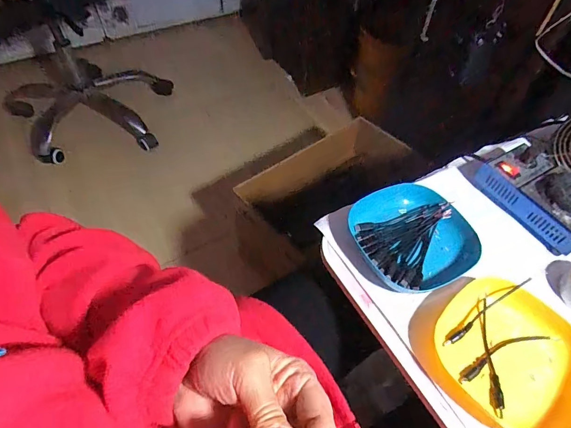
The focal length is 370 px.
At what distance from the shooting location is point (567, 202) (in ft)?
1.45

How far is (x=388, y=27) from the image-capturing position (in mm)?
1163

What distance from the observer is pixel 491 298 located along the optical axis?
38.8 centimetres

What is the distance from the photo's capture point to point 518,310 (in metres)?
0.38

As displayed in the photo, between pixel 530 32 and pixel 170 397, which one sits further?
pixel 530 32

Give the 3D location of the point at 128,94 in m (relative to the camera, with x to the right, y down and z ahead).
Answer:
(-0.585, -0.447, 1.412)

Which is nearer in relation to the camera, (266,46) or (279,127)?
(266,46)

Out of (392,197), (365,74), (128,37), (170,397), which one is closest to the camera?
(170,397)

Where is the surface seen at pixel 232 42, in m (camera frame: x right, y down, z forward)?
(-0.206, -0.671, 1.473)

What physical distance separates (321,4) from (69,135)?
0.96m

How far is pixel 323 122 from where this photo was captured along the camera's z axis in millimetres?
1518

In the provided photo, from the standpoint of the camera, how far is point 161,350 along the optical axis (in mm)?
226

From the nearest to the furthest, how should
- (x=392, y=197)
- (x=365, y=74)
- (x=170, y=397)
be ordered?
(x=170, y=397), (x=392, y=197), (x=365, y=74)

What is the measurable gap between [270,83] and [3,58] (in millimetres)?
889

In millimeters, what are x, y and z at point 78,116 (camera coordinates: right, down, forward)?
(-715, -335, 1309)

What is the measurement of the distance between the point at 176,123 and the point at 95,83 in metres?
0.34

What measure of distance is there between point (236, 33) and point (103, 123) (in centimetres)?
59.8

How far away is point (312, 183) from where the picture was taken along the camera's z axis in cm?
108.5

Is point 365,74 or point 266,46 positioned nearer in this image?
point 365,74

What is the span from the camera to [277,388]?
0.754 feet

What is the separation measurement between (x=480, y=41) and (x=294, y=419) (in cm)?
82.1

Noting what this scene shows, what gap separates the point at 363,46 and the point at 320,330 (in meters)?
1.09

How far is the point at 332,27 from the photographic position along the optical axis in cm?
126.4
